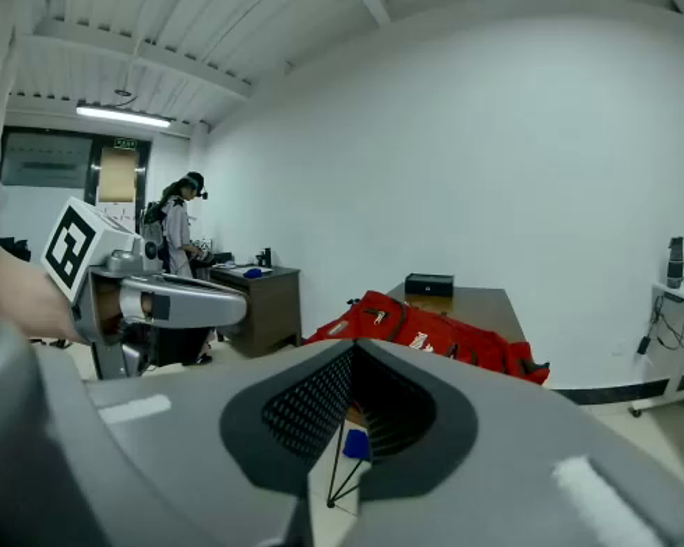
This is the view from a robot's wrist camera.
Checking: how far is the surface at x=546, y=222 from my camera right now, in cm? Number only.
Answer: 77
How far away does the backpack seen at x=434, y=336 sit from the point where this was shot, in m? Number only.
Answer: 0.44
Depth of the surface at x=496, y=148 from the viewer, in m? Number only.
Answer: 0.82
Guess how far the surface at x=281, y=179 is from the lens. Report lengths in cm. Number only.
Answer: 177
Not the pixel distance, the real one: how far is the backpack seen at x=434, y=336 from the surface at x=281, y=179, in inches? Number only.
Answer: 72
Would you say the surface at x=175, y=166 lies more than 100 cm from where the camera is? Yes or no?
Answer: Yes
